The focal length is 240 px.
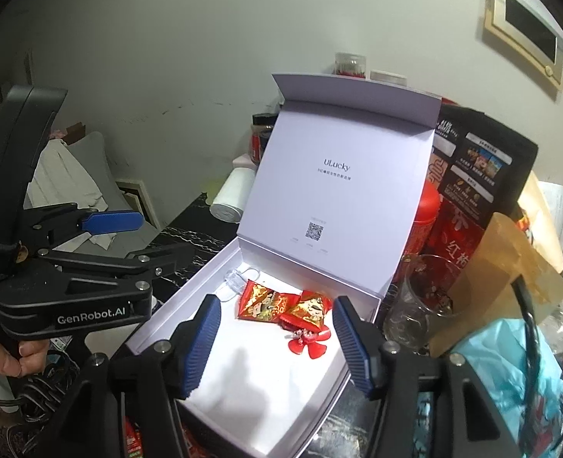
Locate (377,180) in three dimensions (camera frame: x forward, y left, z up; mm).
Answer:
(275, -118, 61)

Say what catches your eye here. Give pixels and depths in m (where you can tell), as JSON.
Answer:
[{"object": "red flower ornament", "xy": [307, 343], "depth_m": 0.273}, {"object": "open white box", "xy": [184, 290], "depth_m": 0.288}, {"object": "clear clip", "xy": [234, 279]}]

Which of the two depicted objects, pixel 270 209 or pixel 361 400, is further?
pixel 270 209

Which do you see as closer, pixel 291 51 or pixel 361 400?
pixel 361 400

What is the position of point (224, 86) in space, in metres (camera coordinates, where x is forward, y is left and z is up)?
(0.532, 0.145, 0.371)

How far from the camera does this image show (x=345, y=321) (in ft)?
0.320

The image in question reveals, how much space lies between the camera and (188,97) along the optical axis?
1.900 ft

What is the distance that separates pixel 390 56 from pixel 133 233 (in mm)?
1013

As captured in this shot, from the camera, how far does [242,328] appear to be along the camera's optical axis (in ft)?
0.968

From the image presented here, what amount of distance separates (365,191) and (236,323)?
23.9cm

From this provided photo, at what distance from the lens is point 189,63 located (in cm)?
51.0

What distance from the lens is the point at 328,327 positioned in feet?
0.947

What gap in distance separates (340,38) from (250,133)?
33.8cm

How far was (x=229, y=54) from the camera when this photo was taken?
1.552ft

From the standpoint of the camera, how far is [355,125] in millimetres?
293

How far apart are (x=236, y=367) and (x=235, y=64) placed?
627 millimetres

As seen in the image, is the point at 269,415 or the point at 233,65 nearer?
the point at 269,415

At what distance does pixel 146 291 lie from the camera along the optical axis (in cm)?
9.7
